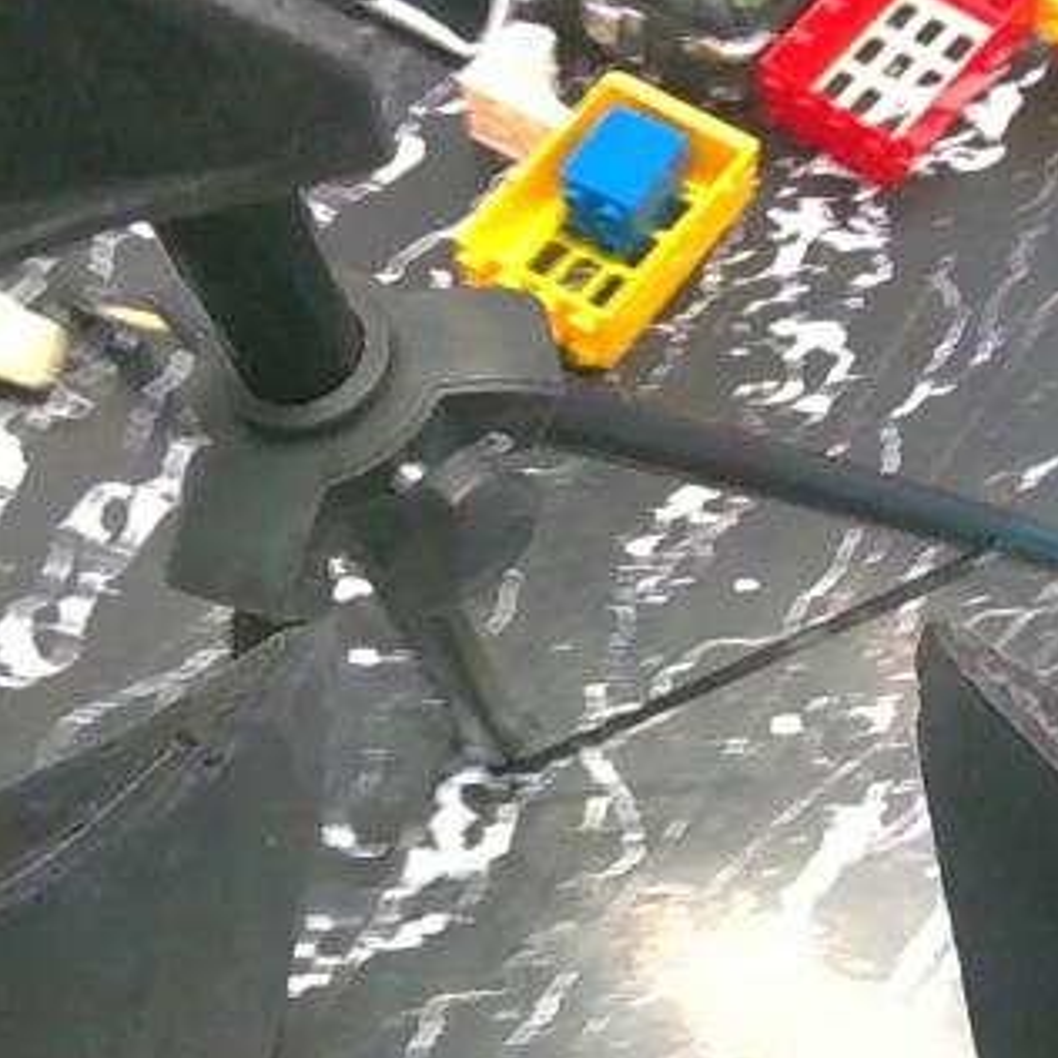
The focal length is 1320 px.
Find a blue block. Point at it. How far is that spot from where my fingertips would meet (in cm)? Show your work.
Where the fingertips would meet: at (624, 663), depth ≈ 14.9 cm
Blue block: at (624, 175), depth ≈ 47.4 cm
Ahead = object depth − fingertip depth = 47.4 − 14.9 = 32.5 cm
Right of the fingertips ≈ -0.3 cm
Down from the fingertips ≈ -13.3 cm
Total distance = √(ahead² + right² + down²) = √(32.5² + (-0.3)² + (-13.3)²) = 35.1 cm
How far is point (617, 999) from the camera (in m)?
0.37
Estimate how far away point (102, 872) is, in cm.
8.6
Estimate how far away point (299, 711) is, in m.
0.13
